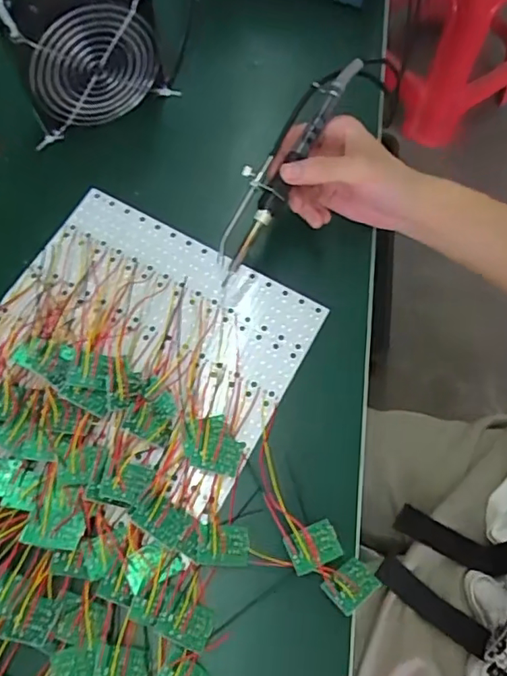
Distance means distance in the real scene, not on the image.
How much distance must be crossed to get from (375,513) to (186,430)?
258mm

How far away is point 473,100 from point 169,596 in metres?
1.620

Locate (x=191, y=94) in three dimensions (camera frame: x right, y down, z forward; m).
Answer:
(-0.061, -0.243, 0.539)

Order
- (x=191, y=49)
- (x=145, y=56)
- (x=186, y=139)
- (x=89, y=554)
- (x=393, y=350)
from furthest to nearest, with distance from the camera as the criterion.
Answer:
(x=393, y=350) → (x=191, y=49) → (x=186, y=139) → (x=145, y=56) → (x=89, y=554)

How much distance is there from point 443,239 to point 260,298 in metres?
0.172

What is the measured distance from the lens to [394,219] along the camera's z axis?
1.532 feet

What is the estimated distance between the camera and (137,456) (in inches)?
16.10

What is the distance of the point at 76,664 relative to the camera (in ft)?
1.147

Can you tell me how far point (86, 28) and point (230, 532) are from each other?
40.5 cm

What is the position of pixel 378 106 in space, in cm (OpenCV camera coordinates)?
(12.2, -22.5, 51.8)

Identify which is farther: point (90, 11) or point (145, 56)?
point (145, 56)

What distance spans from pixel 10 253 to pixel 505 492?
20.14 inches

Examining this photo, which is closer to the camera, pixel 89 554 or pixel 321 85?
pixel 89 554

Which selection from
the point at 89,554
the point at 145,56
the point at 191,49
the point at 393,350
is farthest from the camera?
the point at 393,350

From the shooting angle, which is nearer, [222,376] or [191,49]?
[222,376]

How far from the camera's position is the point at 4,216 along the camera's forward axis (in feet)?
1.640

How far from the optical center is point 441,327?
1194 millimetres

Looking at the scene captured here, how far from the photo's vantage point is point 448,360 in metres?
1.213

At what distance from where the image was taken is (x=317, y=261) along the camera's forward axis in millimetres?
518

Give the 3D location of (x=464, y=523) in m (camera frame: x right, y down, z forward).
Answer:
(0.199, 0.175, 0.508)

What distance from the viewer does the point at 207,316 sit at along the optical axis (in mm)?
451

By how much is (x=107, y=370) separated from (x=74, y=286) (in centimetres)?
8.9

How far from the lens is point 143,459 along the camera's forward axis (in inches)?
16.09
